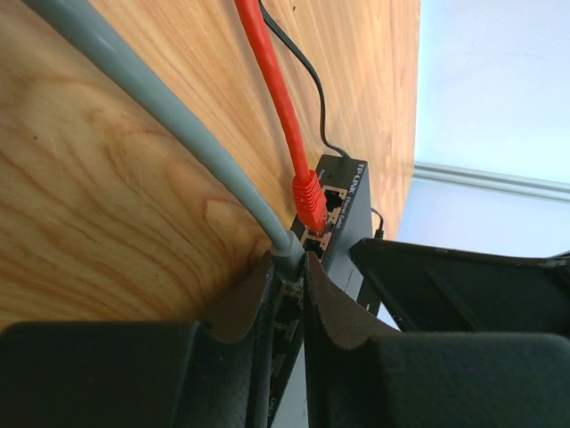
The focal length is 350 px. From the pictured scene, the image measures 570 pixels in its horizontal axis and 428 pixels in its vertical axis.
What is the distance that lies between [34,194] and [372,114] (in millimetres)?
260

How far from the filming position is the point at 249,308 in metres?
0.088

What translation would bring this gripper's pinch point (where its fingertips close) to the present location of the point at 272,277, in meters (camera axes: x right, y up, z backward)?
(-0.006, -0.001, 0.026)

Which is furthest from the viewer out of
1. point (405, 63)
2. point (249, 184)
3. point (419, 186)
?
point (419, 186)

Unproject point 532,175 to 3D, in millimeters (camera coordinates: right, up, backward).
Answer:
(461, 79, -658)

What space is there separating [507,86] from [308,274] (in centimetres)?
48.0

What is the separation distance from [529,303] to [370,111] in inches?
7.41

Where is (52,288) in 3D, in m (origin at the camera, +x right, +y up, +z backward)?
(-0.046, -0.014, -0.066)

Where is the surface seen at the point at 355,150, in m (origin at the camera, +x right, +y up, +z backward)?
(0.048, 0.049, -0.258)

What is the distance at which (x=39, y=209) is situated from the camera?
0.200 feet

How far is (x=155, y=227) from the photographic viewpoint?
0.289ft

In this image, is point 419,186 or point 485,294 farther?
point 419,186

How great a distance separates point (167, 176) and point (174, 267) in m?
0.027

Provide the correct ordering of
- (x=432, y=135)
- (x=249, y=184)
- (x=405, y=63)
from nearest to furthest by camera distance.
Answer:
(x=249, y=184), (x=405, y=63), (x=432, y=135)

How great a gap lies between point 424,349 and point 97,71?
0.071m

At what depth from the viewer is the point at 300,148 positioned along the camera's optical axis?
0.130 metres

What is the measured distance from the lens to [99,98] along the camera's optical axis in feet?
0.219

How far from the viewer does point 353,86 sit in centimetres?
21.8

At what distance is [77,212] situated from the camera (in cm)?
6.8

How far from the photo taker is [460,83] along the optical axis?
479 mm

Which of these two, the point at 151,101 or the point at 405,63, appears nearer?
the point at 151,101

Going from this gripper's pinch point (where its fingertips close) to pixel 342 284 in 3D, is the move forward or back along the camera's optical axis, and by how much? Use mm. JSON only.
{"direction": "forward", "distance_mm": 32}

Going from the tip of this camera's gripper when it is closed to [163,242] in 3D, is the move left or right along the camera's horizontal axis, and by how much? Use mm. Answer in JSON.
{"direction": "left", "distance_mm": 33}

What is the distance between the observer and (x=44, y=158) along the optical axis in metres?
0.060

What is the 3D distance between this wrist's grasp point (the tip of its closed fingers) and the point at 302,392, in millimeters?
59

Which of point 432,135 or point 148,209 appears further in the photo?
point 432,135

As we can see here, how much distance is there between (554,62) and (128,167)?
498 mm
